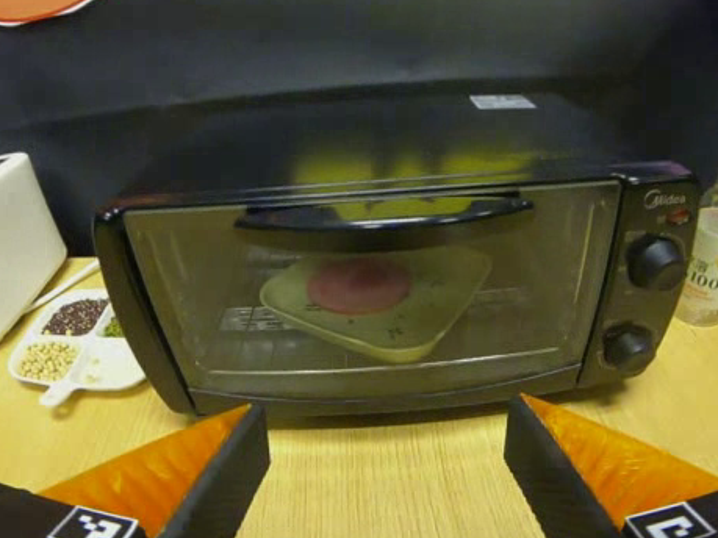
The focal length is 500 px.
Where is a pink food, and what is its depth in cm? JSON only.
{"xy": [357, 283], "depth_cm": 26.2}
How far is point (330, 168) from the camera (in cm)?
26.5
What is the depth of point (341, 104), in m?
0.583
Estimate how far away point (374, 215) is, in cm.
22.8
